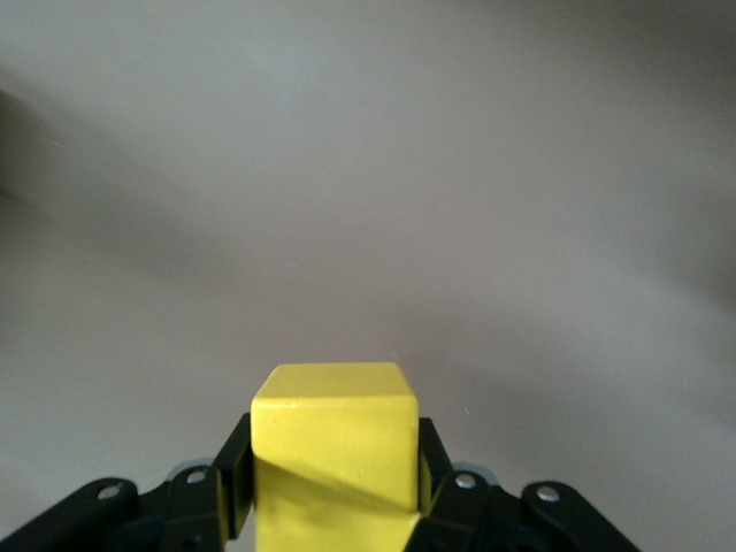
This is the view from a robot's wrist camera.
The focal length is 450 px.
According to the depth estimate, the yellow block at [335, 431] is 0.14 m from the camera.
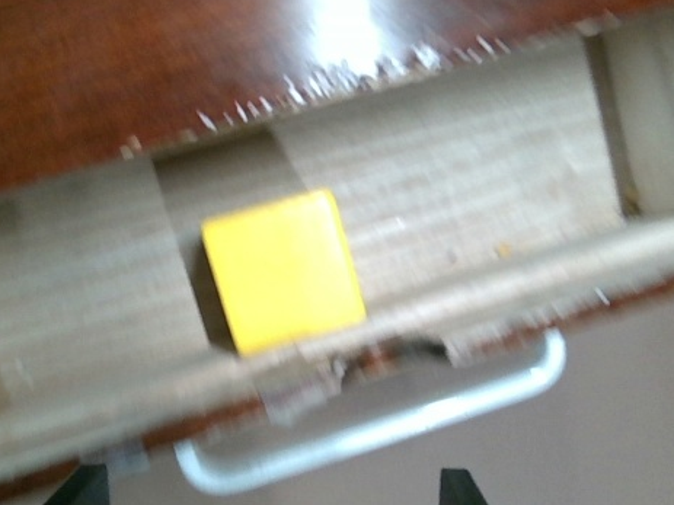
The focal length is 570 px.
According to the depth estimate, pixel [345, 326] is 0.21 m from the camera.
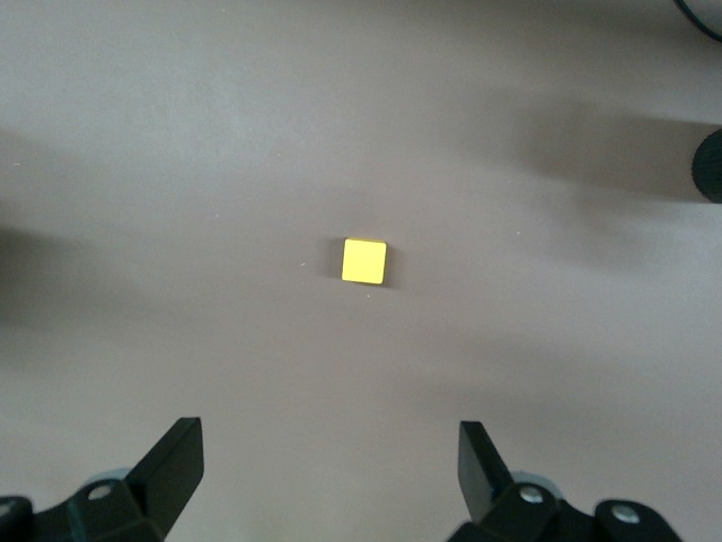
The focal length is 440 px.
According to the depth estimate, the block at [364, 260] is 0.53 m from the camera.
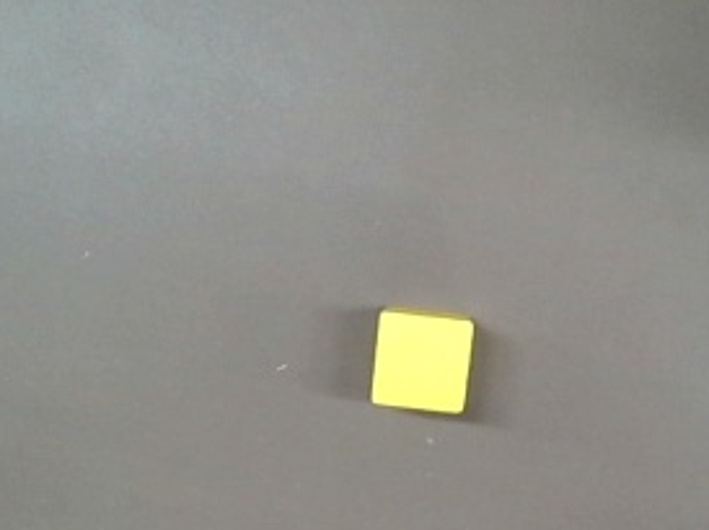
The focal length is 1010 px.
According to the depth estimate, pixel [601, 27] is 0.56 m from the camera.
